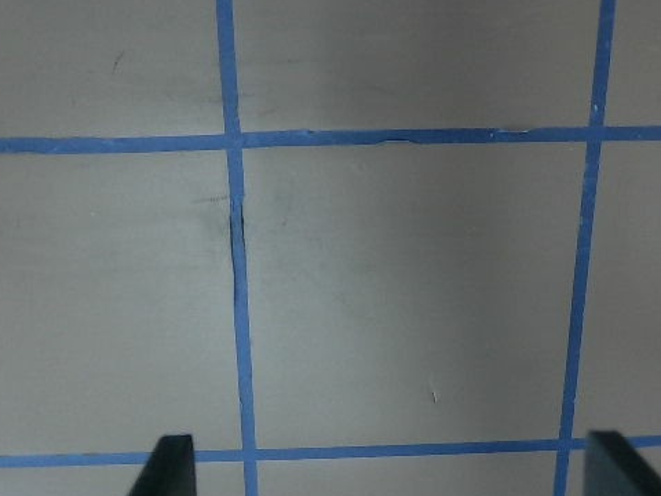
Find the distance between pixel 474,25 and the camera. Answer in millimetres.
It's about 396 mm away.
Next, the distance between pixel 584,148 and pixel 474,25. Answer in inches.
They're about 4.4 in apart.
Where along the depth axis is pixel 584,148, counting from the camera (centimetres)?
That's 42.3 cm.
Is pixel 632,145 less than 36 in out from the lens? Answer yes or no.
yes
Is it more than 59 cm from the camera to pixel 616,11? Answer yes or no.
no
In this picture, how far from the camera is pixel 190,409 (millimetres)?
Pixel 190,409 sits about 476 mm away.
